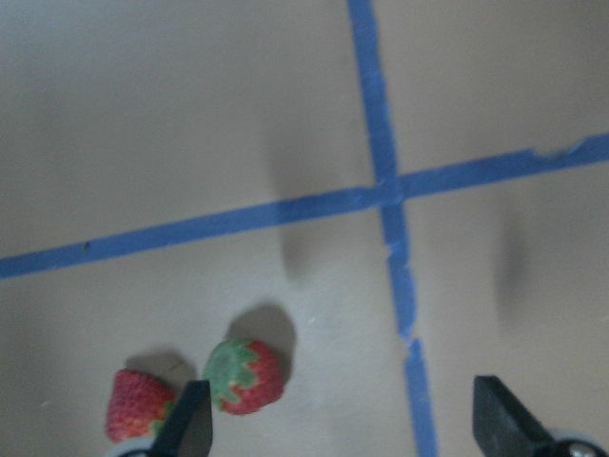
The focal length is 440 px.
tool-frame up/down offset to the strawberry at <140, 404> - 2.1 cm down.
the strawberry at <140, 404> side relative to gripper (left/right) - Left.
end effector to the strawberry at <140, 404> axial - 2.9 cm.
